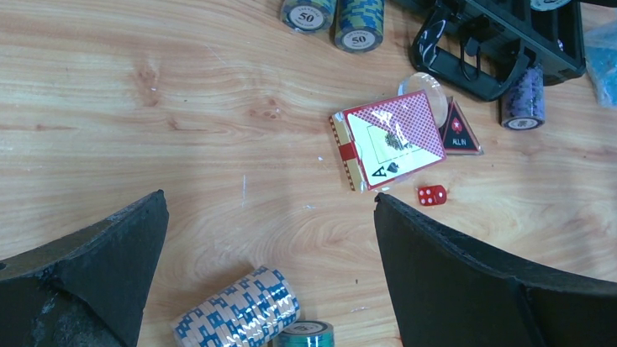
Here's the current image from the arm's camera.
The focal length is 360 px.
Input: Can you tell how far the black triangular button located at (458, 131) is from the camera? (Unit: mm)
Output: 362 millimetres.
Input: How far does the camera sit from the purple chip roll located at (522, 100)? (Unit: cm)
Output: 38.7 centimetres.
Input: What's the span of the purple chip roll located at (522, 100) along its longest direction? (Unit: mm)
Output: around 60 millimetres
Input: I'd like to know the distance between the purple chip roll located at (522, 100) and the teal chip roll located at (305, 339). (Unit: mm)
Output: Estimated: 345 millimetres.
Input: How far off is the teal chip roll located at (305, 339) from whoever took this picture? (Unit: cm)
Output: About 21.8 centimetres from the camera.
